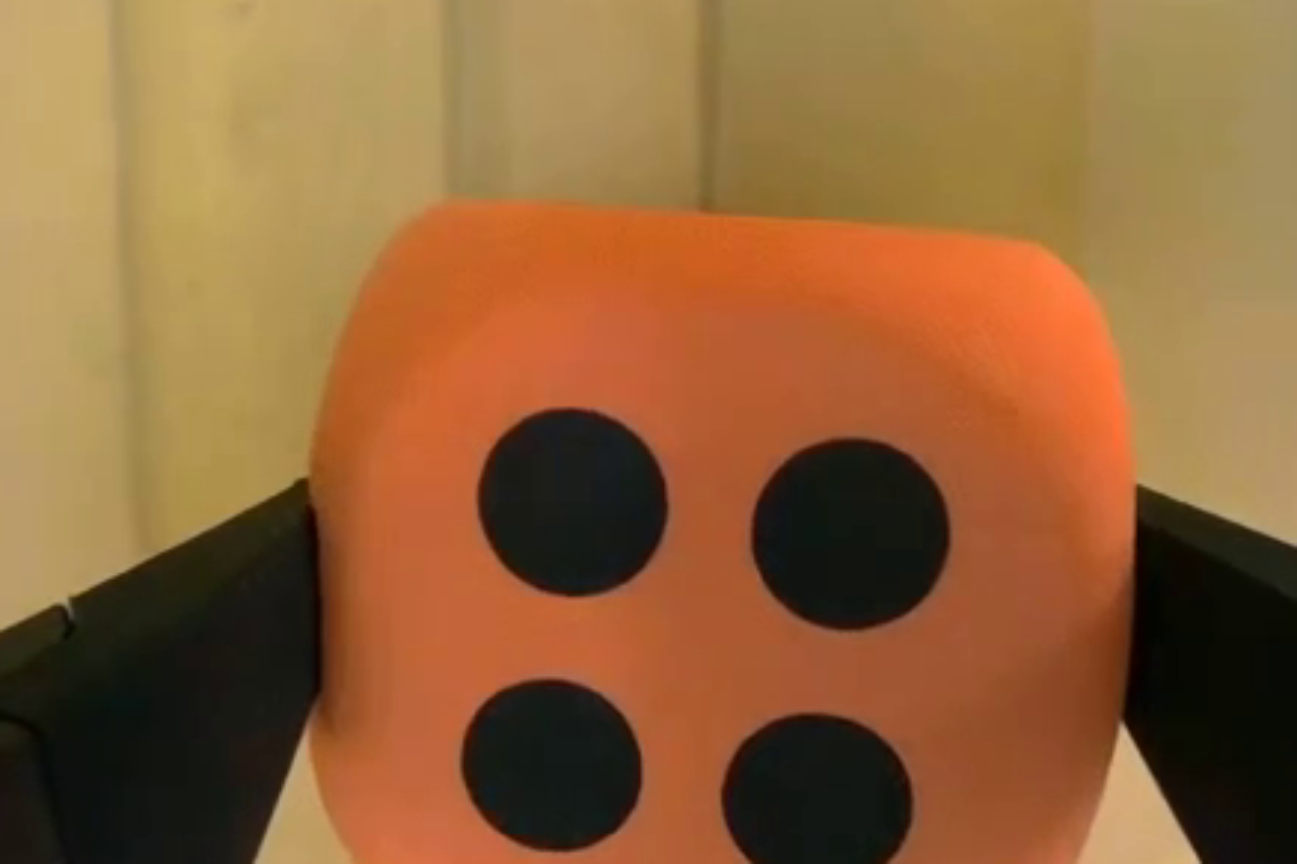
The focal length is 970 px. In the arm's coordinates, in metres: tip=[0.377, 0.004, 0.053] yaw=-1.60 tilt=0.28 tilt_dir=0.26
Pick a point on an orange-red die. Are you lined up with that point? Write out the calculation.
Orange-red die: pixel (728, 455)
Where the gripper would land: (718, 536)
Error right in the image: about 0.001 m
Error up in the image: about 0.013 m
Image right, in the arm's axes = (cos(yaw), sin(yaw)) = (cos(-1.60), sin(-1.60)) = (-0.029, -1.000)
Image up, in the arm's axes = (-sin(yaw), cos(yaw)) = (1.000, -0.029)
Move = error right * image right + error up * image up = 0.001 * (-0.029, -1.000) + 0.013 * (1.000, -0.029) = (0.013, -0.001) m
Goal = tip + move = (0.377, 0.004) + (0.013, -0.001) = (0.390, 0.003) m
Distance to move = sqrt(0.013^2 + (-0.001)^2) = 0.013 m
Lined up (within 0.02 m)? 0.013 < 0.02, so yes
